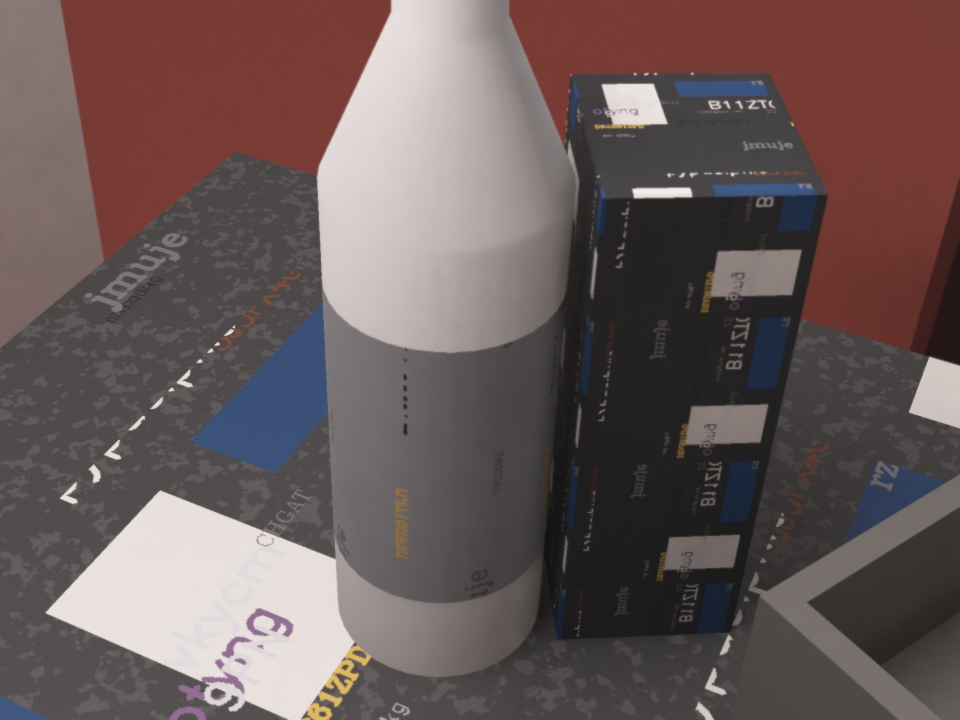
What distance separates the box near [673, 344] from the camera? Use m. 0.434
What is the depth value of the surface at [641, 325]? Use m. 0.428
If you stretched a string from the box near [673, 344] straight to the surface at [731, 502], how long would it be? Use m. 0.075
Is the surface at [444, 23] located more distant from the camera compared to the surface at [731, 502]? No
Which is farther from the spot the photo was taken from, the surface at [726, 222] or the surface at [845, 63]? surface at [845, 63]
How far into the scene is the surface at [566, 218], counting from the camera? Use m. 0.409
